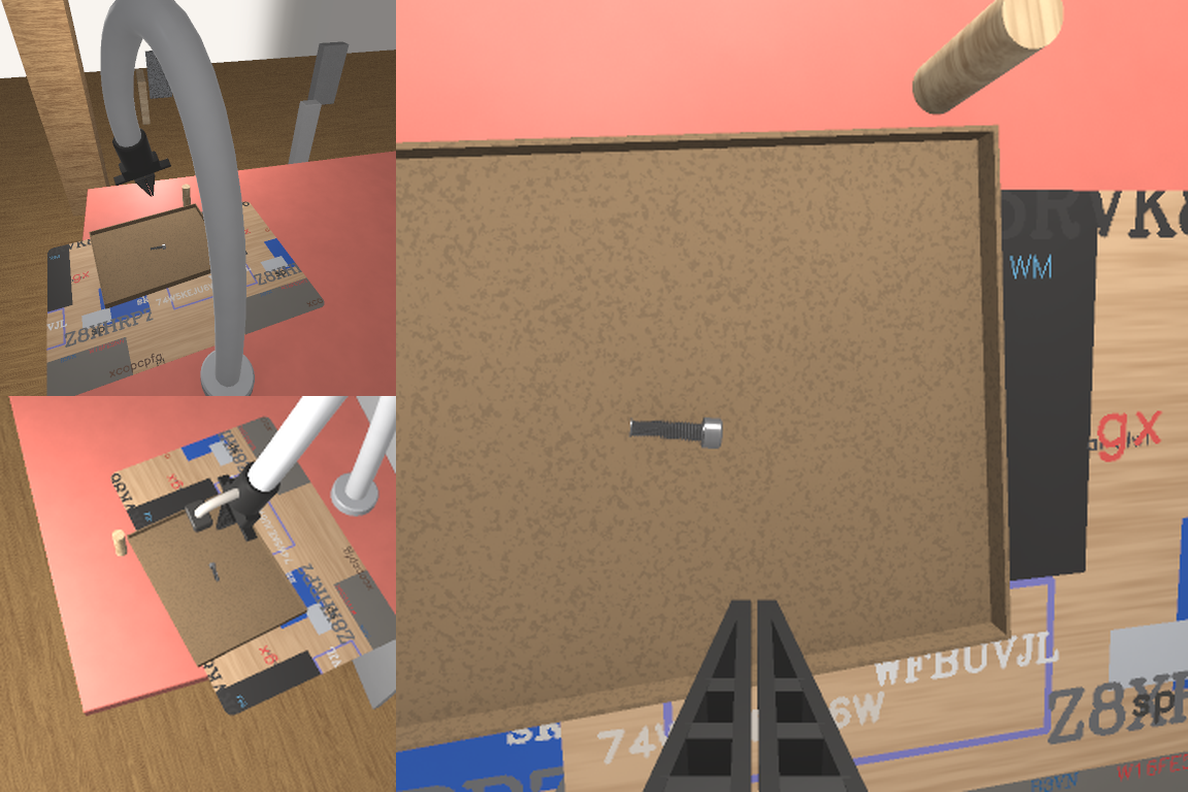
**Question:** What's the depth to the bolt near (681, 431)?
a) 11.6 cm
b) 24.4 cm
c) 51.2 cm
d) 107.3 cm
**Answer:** b) 24.4 cm

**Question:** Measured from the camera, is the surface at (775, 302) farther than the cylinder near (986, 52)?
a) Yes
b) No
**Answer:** a) Yes

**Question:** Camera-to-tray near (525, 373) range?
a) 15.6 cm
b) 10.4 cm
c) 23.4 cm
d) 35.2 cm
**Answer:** c) 23.4 cm

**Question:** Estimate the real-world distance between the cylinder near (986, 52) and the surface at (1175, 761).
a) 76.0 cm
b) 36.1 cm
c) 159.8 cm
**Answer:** b) 36.1 cm

